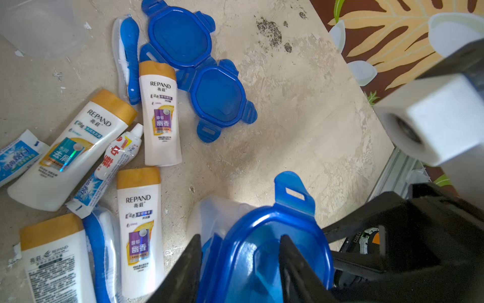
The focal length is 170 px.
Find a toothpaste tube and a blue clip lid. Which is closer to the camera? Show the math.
Toothpaste tube: pixel (121, 150), depth: about 18.9 cm
Blue clip lid: pixel (180, 29), depth: about 24.3 cm
Compare the depths: 18.9 < 24.3
Closer to the camera: toothpaste tube
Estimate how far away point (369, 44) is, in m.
0.402
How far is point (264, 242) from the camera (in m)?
0.098
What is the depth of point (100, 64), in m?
0.204
